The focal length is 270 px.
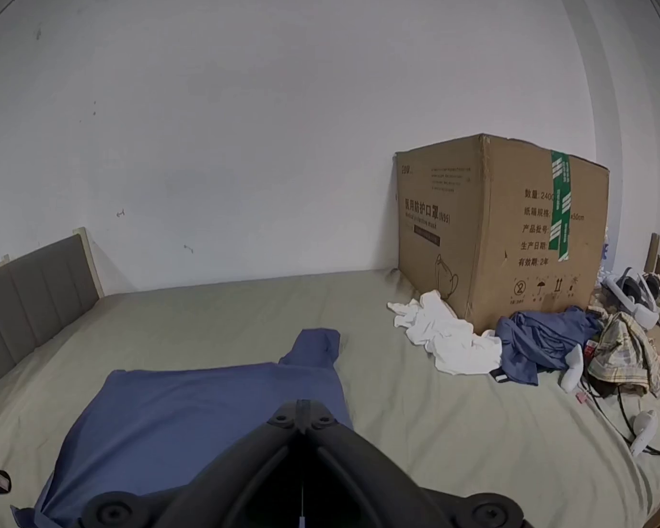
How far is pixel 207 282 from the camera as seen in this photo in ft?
3.79

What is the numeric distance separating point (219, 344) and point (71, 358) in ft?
1.73

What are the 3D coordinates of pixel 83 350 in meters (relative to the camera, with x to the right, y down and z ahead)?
(-0.797, 0.260, 0.604)

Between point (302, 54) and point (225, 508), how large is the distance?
4.158 ft

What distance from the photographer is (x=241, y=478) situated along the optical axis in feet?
0.17

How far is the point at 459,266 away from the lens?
0.66 m

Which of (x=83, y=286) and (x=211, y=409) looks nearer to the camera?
(x=211, y=409)

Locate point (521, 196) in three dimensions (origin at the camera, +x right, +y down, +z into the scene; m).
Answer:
(0.439, -0.163, 0.523)

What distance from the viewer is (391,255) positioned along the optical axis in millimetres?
1203

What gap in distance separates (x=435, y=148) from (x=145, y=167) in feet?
3.74

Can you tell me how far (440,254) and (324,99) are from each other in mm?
745

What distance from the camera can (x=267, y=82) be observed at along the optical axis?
36.91 inches

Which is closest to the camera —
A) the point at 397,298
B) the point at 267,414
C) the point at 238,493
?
the point at 238,493

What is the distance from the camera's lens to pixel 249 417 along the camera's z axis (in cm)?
41.9

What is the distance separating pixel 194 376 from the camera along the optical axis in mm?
518

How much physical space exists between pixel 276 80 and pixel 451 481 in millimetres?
1295

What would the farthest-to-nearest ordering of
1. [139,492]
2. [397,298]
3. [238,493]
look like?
[397,298] → [139,492] → [238,493]

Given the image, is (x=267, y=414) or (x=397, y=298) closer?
(x=267, y=414)

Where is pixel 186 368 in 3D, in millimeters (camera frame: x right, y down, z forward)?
(-341, 246, 555)

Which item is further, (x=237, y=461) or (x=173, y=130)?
(x=173, y=130)

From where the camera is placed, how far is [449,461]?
31.8 cm

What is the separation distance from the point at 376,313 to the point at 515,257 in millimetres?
423

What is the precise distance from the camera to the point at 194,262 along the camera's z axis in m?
1.13
